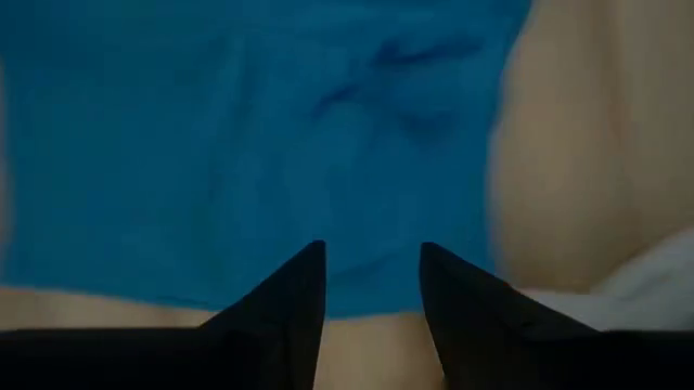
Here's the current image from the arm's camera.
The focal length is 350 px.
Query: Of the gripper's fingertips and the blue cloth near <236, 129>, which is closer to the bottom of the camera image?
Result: The gripper's fingertips are closer to the bottom edge than the blue cloth near <236, 129>.
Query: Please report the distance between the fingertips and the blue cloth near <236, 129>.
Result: The blue cloth near <236, 129> is located 12.7 cm from the end effector's fingertips.
